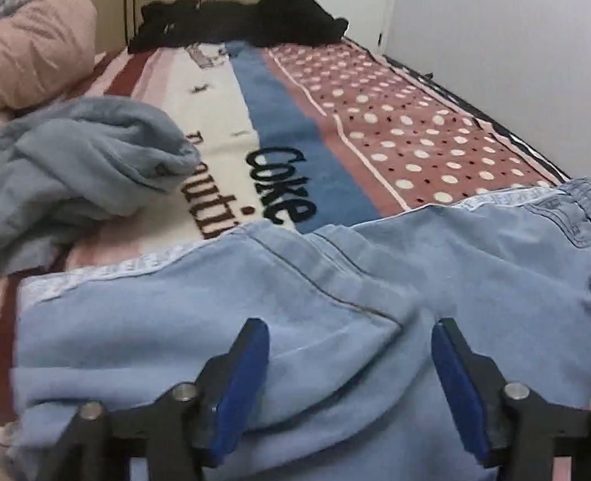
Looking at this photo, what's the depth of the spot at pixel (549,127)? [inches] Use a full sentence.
Along the camera's viewing axis, the spot at pixel (549,127) is 52.5 inches out.

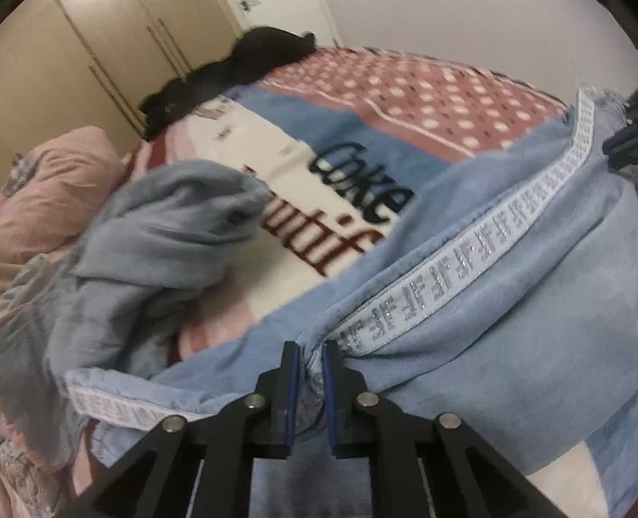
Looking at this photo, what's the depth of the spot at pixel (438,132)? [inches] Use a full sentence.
Along the camera's viewing axis, the spot at pixel (438,132) is 10.1 inches out.

